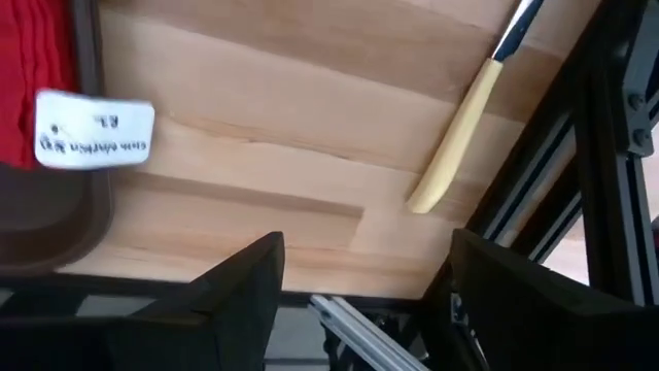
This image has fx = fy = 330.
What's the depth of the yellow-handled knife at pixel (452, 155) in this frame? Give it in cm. about 22.3 centimeters
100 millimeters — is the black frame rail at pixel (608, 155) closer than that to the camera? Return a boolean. false
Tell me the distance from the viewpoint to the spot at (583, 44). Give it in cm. about 19.9 centimeters
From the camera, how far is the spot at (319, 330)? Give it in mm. about 306 millimeters
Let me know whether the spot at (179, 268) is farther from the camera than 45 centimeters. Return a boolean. false
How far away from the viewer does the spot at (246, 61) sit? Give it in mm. about 182 millimeters
